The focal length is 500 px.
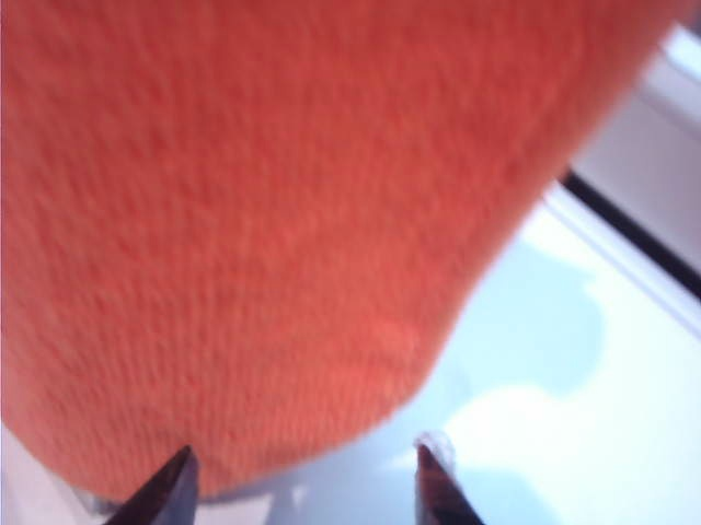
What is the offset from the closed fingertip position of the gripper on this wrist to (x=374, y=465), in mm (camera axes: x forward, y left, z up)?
(72, -15, -32)

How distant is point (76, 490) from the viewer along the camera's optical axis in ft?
0.501

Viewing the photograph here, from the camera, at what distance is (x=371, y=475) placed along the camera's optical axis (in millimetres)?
166

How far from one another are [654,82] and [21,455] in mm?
346

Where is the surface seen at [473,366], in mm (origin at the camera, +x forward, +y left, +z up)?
(189, -44, -40)

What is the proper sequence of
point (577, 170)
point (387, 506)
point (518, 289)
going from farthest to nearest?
point (577, 170) > point (518, 289) > point (387, 506)

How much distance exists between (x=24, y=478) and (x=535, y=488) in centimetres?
16.4

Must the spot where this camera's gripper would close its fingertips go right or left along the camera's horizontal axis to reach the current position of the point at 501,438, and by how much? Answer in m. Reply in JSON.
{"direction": "right", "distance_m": 0.060}

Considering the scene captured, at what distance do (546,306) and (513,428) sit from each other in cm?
5.4

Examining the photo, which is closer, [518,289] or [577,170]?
[518,289]

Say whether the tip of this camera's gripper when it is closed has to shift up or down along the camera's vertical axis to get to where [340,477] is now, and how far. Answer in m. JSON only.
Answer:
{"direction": "down", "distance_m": 0.034}

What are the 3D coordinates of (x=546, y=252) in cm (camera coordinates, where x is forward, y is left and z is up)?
(22.0, -8.3, 0.4)

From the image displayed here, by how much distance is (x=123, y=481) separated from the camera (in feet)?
0.418

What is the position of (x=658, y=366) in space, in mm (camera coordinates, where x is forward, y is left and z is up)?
(199, -120, -42)

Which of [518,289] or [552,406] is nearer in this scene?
[552,406]

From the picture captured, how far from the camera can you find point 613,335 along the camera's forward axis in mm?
204

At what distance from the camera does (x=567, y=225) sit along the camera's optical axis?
9.01 inches

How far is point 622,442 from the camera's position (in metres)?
0.182

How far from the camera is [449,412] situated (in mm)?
180

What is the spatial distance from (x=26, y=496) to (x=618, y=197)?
26.4 cm

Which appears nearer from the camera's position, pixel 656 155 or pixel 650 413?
pixel 650 413

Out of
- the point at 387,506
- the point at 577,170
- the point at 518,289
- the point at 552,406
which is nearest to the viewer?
the point at 387,506

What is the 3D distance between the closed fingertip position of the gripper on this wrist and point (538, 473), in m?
0.111

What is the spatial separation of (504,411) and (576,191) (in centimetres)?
11.7

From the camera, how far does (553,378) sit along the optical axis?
0.627 ft

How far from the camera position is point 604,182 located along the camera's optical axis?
0.244 meters

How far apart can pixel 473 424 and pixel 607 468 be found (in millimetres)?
49
